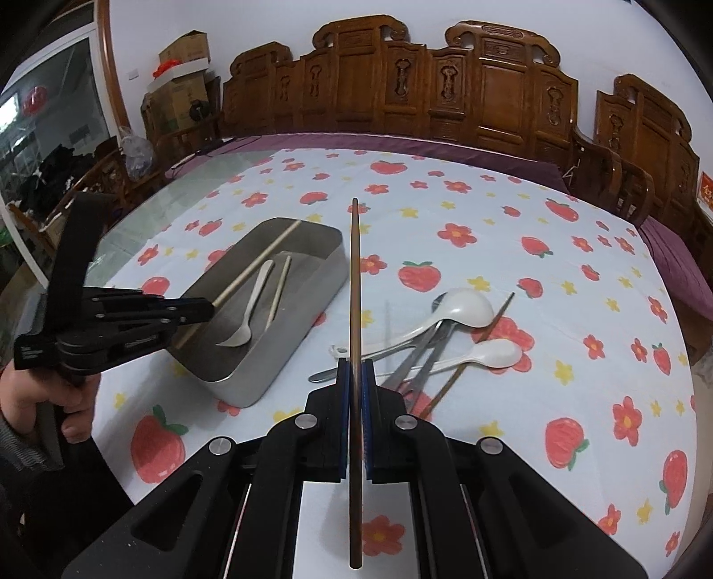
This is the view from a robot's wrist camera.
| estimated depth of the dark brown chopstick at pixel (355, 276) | 149mm |
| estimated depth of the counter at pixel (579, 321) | 246mm |
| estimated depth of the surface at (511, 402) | 202mm |
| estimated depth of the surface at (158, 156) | 1268mm |
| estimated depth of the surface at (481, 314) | 246mm |
